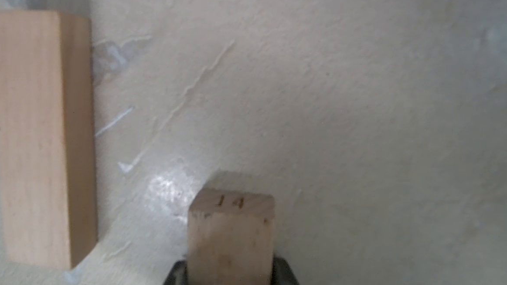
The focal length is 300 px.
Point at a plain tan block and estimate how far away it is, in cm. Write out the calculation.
Position in the image: (39, 42)
Opposite edges: (37, 11), (47, 266)
Size in pixels = sqrt((47 - 37)^2 + (266 - 11)^2) = 255 px
Physical size: about 7.5 cm
Distance = focal length * physical size / size in pixels = 300 * 7.5 / 255 = 8.8 cm
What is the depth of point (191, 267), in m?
0.085
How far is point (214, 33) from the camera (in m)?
0.090
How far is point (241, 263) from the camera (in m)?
0.084
